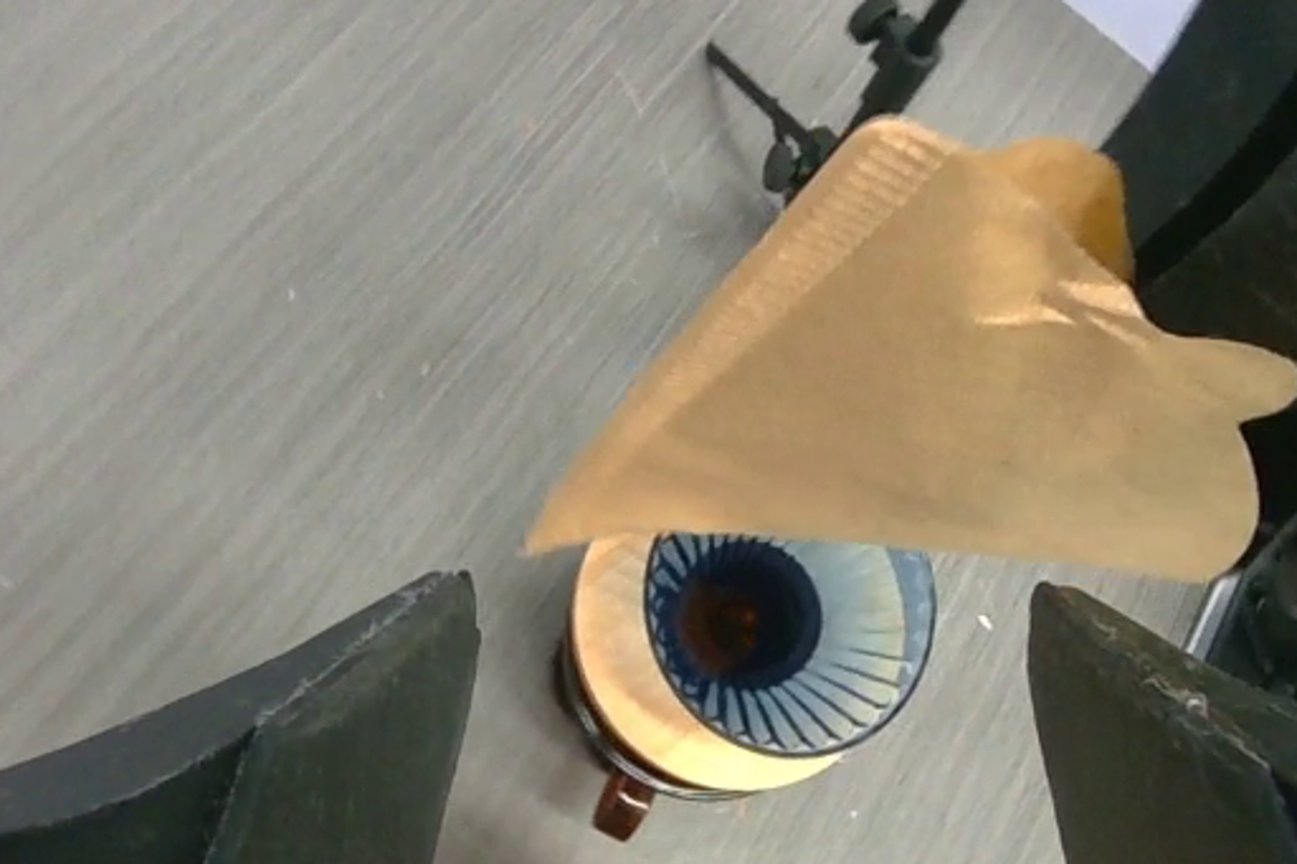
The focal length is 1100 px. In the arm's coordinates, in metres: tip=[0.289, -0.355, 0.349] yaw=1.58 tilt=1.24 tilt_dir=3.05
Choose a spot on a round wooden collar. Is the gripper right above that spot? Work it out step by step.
Round wooden collar: at (644, 725)
Where the gripper would land: (542, 778)
Offset right in the picture ≈ 0.025 m
Offset up in the picture ≈ 0.011 m
Picture right, in the arm's axes = (cos(yaw), sin(yaw)) = (cos(1.58), sin(1.58)) = (-0.009, 1.000)
Picture up, in the arm's axes = (-sin(yaw), cos(yaw)) = (-1.000, -0.009)
Move = offset right × picture right + offset up × picture up = 0.025 × (-0.009, 1.000) + 0.011 × (-1.000, -0.009) = (-0.011, 0.025) m
Target = tip + move = (0.289, -0.355) + (-0.011, 0.025) = (0.278, -0.330) m
Length of the move = √((-0.011)² + 0.025²) = 0.027 m
Lined up (within 0.02 m)? 0.027 ≥ 0.02, so no
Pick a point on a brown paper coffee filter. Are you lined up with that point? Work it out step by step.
Brown paper coffee filter: at (920, 391)
Where the gripper would land: (542, 778)
Offset right in the picture ≈ 0.009 m
Offset up in the picture ≈ 0.015 m
Picture right, in the arm's axes = (cos(yaw), sin(yaw)) = (cos(1.58), sin(1.58)) = (-0.009, 1.000)
Picture up, in the arm's axes = (-sin(yaw), cos(yaw)) = (-1.000, -0.009)
Move = offset right × picture right + offset up × picture up = 0.009 × (-0.009, 1.000) + 0.015 × (-1.000, -0.009) = (-0.015, 0.009) m
Target = tip + move = (0.289, -0.355) + (-0.015, 0.009) = (0.274, -0.346) m
Length of the move = √((-0.015)² + 0.009²) = 0.017 m
Lined up (within 0.02 m)? 0.017 < 0.02, so yes
